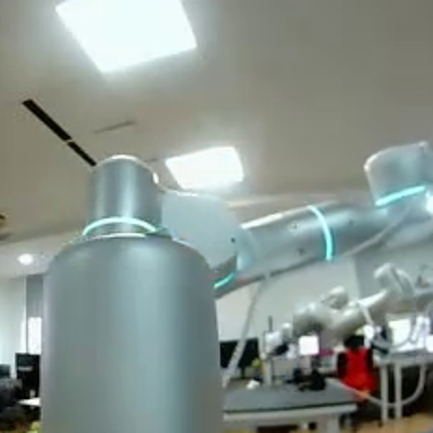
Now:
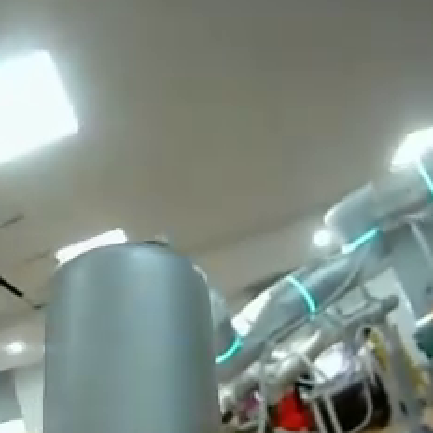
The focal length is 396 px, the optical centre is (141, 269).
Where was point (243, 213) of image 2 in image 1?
[357, 159]
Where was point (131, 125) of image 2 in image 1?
[249, 50]
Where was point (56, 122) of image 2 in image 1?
[173, 40]
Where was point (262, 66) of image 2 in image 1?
[386, 14]
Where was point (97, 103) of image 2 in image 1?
[216, 24]
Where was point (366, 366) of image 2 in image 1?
out of view
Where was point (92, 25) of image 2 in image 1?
out of view
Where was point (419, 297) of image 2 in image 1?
out of view
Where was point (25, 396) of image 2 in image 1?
hidden
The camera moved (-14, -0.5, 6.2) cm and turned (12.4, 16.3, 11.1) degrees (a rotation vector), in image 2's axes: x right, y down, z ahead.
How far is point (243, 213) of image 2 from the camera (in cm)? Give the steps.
In image 1: (357, 159)
Lens distortion: too large to triangulate
Depth by eye ≈ 374.0 cm
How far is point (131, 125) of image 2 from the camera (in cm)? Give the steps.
In image 1: (249, 50)
Lens distortion: too large to triangulate
Depth by eye ≈ 228.8 cm
